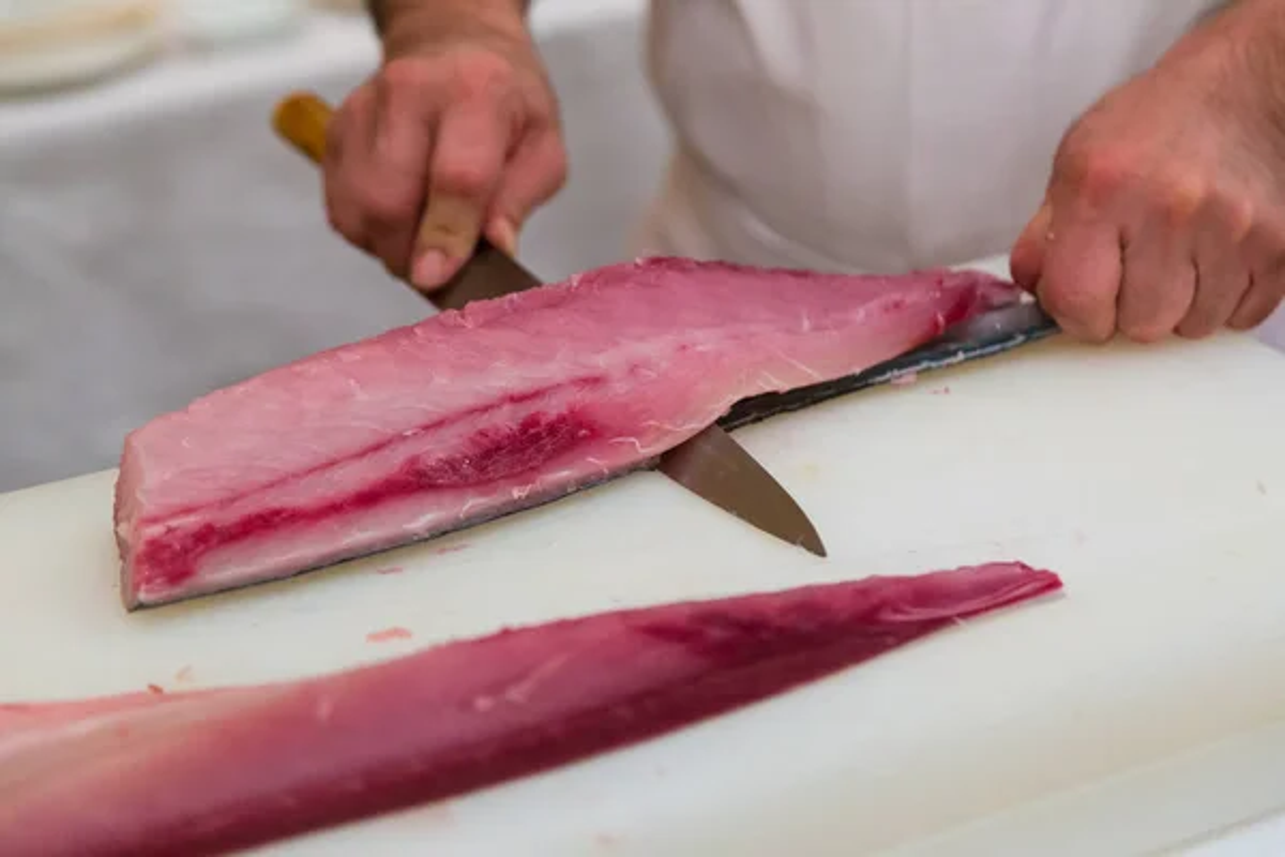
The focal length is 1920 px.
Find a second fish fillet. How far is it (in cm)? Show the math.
Pixel: (489, 414)
Endpoints: (116, 523), (1009, 286)
Apparent span = sqrt((1009 - 116)**2 + (523 - 286)**2) = 924 px
True span ~ 36.4 cm
Distance from the camera = focal length * true span / apparent span = 1920 * 36.4 / 924 = 75.6 cm
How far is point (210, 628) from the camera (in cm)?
71.0
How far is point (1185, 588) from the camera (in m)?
0.718
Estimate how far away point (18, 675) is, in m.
0.694
